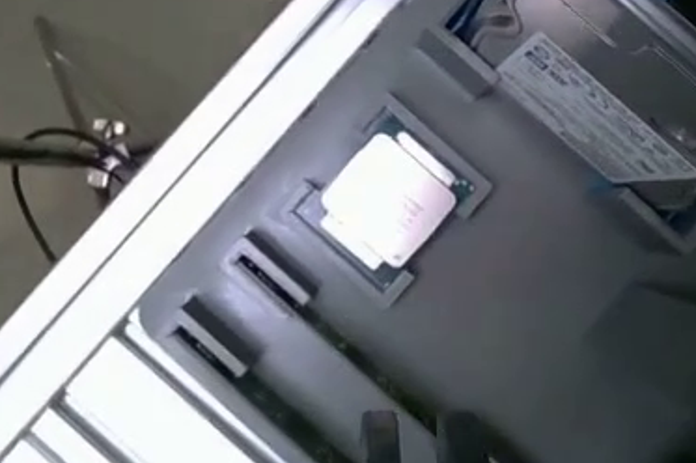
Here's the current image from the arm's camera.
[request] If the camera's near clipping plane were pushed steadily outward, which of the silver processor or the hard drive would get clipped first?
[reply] The hard drive
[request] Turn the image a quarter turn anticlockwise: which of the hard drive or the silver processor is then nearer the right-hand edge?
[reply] The silver processor
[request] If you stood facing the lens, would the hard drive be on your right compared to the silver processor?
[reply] No
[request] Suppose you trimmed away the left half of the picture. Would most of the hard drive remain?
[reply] Yes
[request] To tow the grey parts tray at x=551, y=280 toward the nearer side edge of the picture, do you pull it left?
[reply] No
